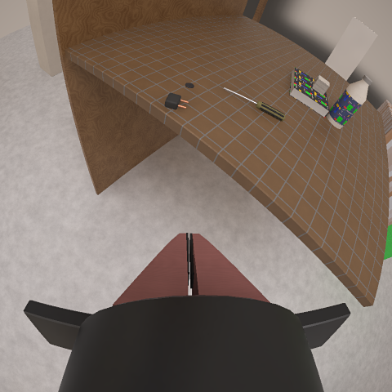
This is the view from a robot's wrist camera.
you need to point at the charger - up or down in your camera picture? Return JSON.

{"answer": "up"}

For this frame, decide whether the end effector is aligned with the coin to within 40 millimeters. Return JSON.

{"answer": false}

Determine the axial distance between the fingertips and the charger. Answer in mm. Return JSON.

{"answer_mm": 333}

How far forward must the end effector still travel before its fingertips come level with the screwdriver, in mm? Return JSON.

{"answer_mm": 396}

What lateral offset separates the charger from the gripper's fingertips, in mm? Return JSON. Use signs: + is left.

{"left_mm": 20}

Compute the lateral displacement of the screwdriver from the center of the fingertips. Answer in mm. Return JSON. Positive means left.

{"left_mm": -183}

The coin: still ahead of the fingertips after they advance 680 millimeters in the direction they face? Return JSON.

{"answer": false}

